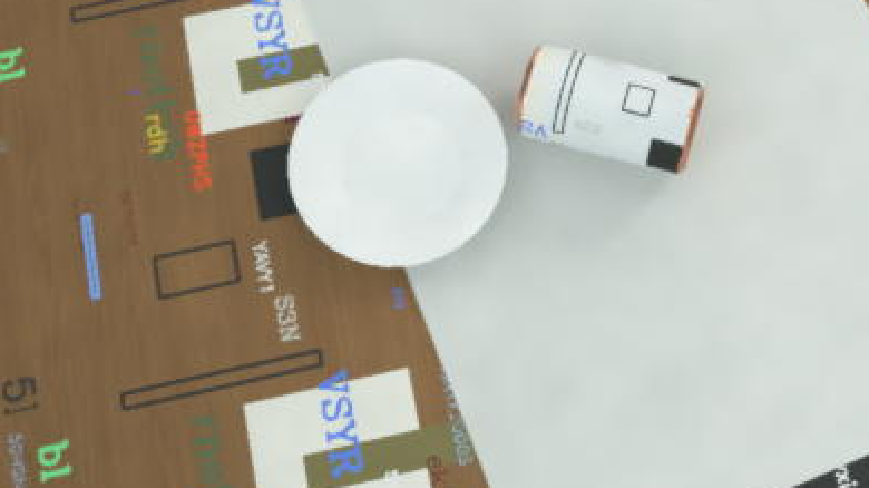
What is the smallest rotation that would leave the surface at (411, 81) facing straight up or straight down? ~21 deg
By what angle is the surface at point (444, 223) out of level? ~24 deg
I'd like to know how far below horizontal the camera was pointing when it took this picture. ~74 deg
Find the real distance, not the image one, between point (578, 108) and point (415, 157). ~13 cm
